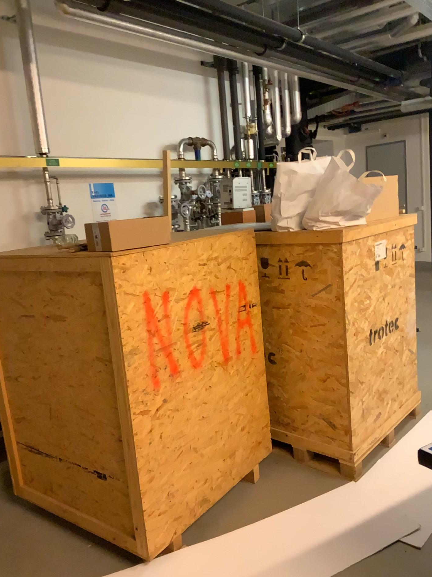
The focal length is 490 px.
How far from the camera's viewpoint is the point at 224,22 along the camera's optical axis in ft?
11.3

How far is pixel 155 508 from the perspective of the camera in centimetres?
213

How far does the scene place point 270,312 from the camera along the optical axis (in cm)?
286

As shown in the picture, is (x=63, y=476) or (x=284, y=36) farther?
(x=284, y=36)

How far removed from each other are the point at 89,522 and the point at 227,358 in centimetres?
102

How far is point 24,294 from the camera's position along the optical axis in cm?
233

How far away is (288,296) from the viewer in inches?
110

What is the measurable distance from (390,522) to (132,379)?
1.39 meters

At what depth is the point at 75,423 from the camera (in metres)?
2.29

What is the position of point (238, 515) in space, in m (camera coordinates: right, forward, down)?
(0.11, 2.46, 1.13)

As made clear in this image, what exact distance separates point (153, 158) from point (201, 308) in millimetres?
2336

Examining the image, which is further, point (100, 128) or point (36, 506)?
point (100, 128)

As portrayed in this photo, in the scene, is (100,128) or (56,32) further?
(100,128)

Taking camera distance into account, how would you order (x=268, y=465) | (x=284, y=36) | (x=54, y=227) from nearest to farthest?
(x=268, y=465)
(x=54, y=227)
(x=284, y=36)

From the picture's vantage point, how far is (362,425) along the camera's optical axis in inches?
110

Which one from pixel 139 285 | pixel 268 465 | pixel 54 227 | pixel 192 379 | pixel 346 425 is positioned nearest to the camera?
pixel 139 285

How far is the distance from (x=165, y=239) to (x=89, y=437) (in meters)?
0.97

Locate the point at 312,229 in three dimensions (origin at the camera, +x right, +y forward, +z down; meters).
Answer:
(0.51, 2.61, -0.31)

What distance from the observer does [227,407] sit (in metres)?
2.53

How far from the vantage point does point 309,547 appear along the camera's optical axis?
7.21 ft

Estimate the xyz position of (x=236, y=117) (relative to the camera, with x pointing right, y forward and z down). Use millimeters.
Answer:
(202, 4845, -1706)

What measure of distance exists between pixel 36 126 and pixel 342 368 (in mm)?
2535

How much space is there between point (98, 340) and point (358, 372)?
1.45m
